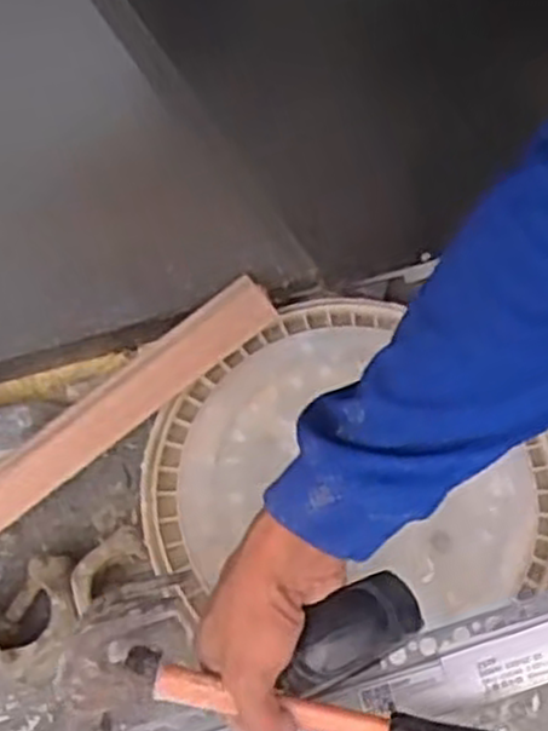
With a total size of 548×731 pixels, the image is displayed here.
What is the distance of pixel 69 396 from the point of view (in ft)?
2.30

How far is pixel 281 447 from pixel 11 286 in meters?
0.20

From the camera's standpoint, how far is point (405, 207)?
64.5 cm

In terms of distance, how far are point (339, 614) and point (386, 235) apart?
0.30 metres

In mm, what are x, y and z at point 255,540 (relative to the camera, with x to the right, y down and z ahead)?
(-8, 82, 436)

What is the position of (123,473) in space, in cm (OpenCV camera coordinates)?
(-10.8, 8.0, 69.8)

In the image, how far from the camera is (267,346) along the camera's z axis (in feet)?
2.23

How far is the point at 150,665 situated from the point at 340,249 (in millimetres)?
312

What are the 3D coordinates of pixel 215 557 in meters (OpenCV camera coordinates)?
(-0.038, 0.127, 0.619)

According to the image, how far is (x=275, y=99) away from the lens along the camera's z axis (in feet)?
1.97

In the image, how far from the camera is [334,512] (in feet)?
1.38

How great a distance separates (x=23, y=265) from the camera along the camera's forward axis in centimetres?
62.3

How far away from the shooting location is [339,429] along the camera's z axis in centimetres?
41.4

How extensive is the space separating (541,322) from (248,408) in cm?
33.1

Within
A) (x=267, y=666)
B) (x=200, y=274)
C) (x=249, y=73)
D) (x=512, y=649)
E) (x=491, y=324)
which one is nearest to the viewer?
(x=491, y=324)

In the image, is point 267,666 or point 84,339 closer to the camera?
point 267,666

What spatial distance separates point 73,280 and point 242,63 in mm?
175

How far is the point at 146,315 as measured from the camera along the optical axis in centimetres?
65.8

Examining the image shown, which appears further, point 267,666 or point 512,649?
point 512,649

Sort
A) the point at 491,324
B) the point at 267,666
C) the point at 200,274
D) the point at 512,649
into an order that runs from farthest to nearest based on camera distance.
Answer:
the point at 200,274
the point at 512,649
the point at 267,666
the point at 491,324

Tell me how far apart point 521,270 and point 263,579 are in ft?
0.61

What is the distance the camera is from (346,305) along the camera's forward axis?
0.70 metres
